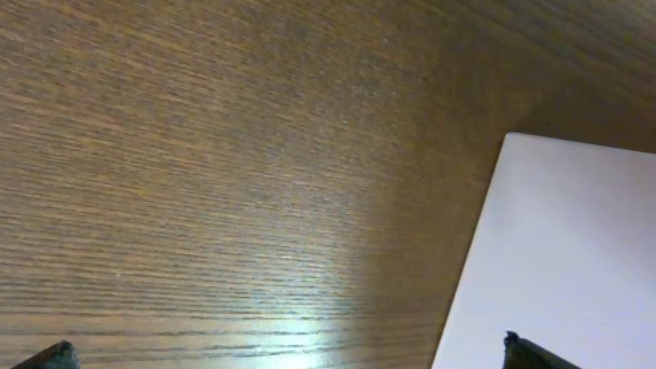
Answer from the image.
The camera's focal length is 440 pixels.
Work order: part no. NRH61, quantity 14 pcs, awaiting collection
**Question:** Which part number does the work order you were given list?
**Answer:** NRH61

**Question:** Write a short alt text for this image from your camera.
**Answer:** A plain pale object with a rounded corner rests on a dark brown wood-grain surface.

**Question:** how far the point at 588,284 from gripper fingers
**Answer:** 12.9 centimeters.

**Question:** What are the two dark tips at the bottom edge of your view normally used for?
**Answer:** Gripping and picking up objects

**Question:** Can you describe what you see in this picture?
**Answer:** I see a brown wood-grain surface with a glare of light near the bottom, part of a plain pale object with a rounded corner at the right, and the dark tips of my gripper at the bottom edge.

